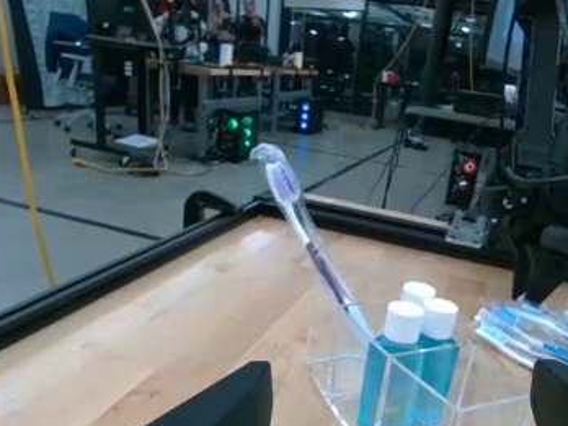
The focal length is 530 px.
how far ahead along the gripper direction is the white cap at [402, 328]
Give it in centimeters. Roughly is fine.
20 cm.

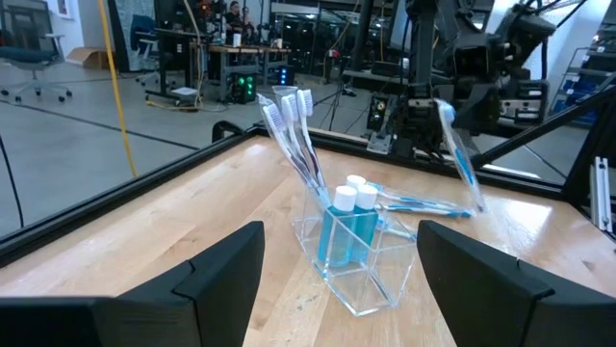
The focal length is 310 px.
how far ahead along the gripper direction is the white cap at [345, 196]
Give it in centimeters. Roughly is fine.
21 cm.

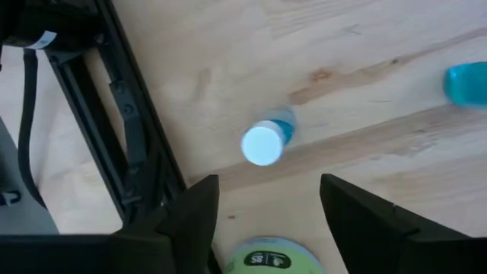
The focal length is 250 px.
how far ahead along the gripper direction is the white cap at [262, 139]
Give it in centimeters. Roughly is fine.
4 cm.

